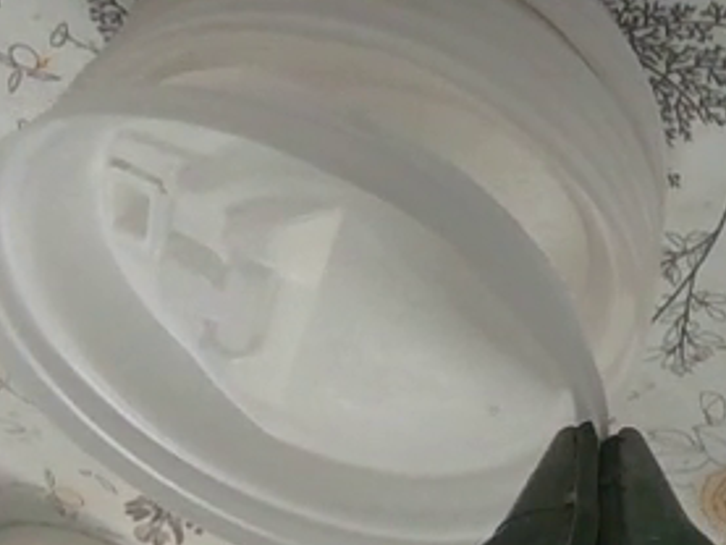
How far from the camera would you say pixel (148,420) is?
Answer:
Estimated at 181 mm.
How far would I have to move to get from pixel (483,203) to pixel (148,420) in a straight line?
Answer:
They're about 73 mm apart.
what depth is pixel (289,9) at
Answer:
Maybe 150 mm.
